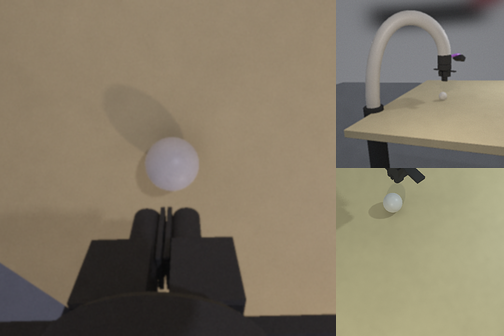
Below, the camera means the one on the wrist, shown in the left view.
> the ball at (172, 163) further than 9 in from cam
No.
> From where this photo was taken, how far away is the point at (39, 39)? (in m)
0.171 m.
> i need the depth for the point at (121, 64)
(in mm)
175 mm.
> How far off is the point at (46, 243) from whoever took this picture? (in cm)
28.5 cm.
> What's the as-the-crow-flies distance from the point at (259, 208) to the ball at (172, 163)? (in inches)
4.4 in.
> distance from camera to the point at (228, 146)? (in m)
0.202 m.
